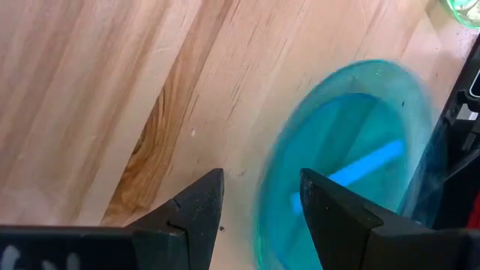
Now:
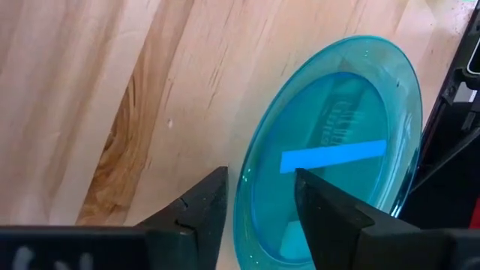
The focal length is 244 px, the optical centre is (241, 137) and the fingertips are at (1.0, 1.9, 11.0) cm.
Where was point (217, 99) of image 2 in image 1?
[236, 112]
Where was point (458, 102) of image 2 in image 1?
[460, 119]
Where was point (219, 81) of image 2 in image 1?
[239, 95]
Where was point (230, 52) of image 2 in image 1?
[251, 69]
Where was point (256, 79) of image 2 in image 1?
[273, 95]
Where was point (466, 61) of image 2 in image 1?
[469, 84]
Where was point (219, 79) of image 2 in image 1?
[239, 93]
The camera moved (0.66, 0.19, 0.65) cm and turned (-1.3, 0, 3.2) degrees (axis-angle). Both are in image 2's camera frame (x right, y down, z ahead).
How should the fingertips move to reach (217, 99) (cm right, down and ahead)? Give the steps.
In image 1: (236, 112)
Lens distortion: small
With the camera's turn undone = (236, 112) rotated by (1.3, 0, -3.2) degrees = (234, 107)
Parallax in x = 234 - 217 = 17 px
Pixels from centre = 234 - 241 = -7 px
Depth = (focal length × move right - pixels from centre × move ahead) / parallax = (244 × 0.66 - (-7) × 0.65) / 17 = (161.04 - (-4.55)) / 17 = 165.59 / 17 = 9.7 cm
Right of the camera = (x - centre x) × depth / focal length = (217 - 241) × 9.7 / 244 = -1.0 cm
Down from the camera = (y - centre y) × depth / focal length = (99 - 137) × 9.7 / 244 = -1.5 cm
From the fingertips = (right, down, depth) - fingertips = (-1.0, -1.5, 9.7) - (1.0, 1.9, 11.0) = (-2.0, -3.4, -1.3) cm
Would closing now pinch that exact spot? no
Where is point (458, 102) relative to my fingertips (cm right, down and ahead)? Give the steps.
In image 1: (460, 119)
Lens distortion: small
With the camera's turn undone = (460, 119) rotated by (1.3, 0, -3.2) degrees = (459, 101)
Parallax in x = 459 - 458 = 1 px, too small to triangulate
Depth by eye ≈ 20.0 cm
Right of the camera ≈ 18.1 cm
Down from the camera ≈ -2.9 cm
From the fingertips = (right, down, depth) - fingertips = (18.1, -2.9, 20.0) - (1.0, 1.9, 11.0) = (17.1, -4.8, 9.0) cm
Would closing now pinch that exact spot? no
